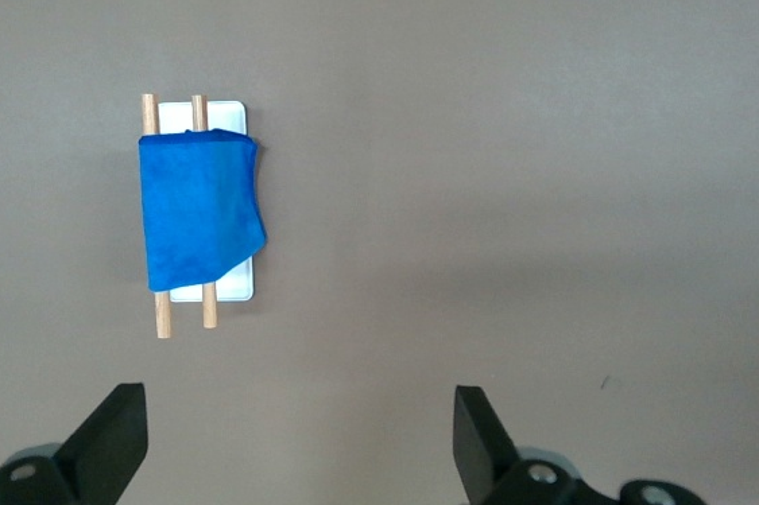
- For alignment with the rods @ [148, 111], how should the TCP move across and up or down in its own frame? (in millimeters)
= left: 163, up: 135
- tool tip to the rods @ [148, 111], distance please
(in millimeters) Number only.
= 398
